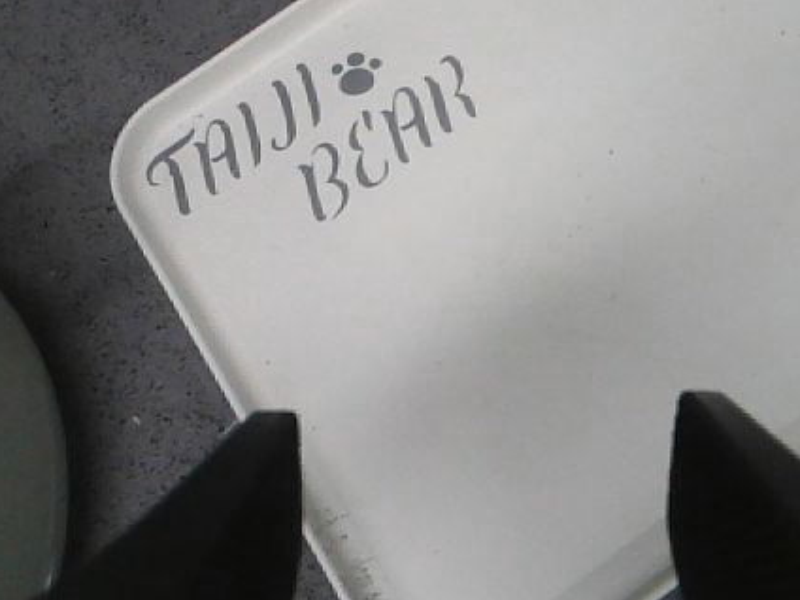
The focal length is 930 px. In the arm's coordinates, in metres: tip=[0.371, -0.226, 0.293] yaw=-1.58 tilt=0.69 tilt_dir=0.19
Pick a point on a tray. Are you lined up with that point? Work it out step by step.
Tray: pixel (653, 195)
Going straight down, the gripper lands at: (565, 492)
Offset right in the image ≈ 0.036 m
Offset up in the image ≈ 0.107 m
Image right, in the arm's axes = (cos(yaw), sin(yaw)) = (cos(-1.58), sin(-1.58)) = (-0.009, -1.000)
Image up, in the arm's axes = (-sin(yaw), cos(yaw)) = (1.000, -0.009)
Move = offset right · image right + offset up · image up = 0.036 · (-0.009, -1.000) + 0.107 · (1.000, -0.009) = (0.107, -0.037) m
Target = tip + move = (0.371, -0.226) + (0.107, -0.037) = (0.478, -0.263) m
Distance to move = √(0.107² + (-0.037)²) = 0.113 m
Lined up (within 0.02 m)? 0.113 ≥ 0.02, so no
